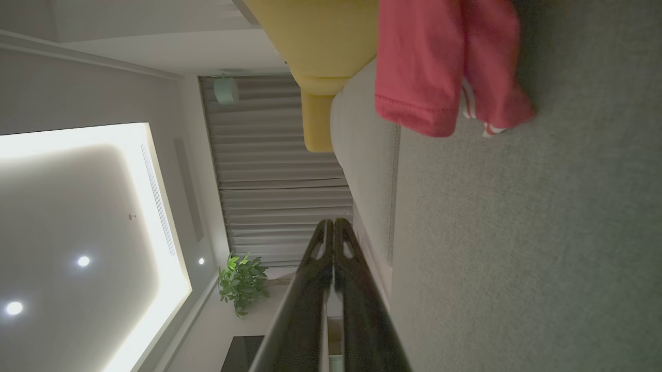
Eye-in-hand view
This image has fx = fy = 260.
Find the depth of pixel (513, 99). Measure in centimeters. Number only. 12.6
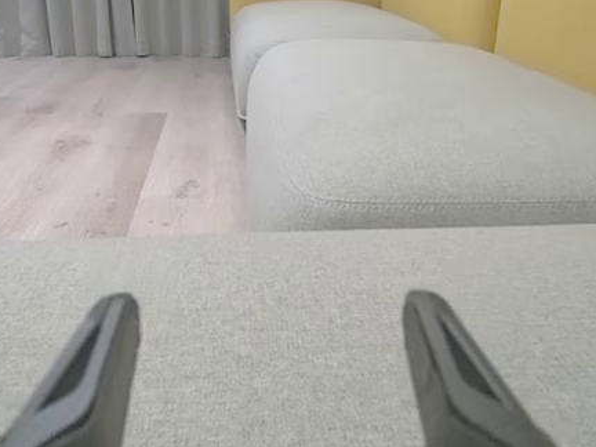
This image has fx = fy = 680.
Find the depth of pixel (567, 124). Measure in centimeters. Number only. 83.3
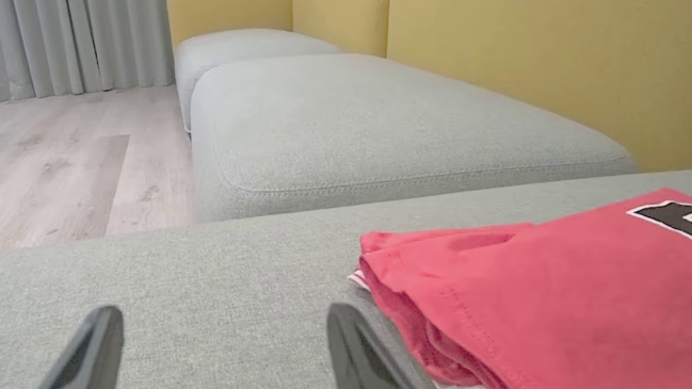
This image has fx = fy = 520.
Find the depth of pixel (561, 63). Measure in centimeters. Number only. 99.2
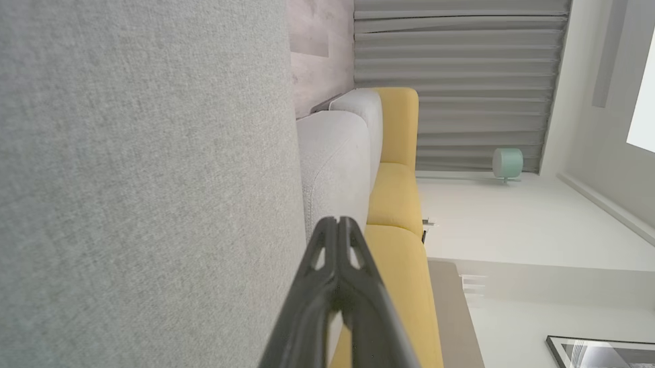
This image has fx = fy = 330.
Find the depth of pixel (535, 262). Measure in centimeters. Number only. 188.8
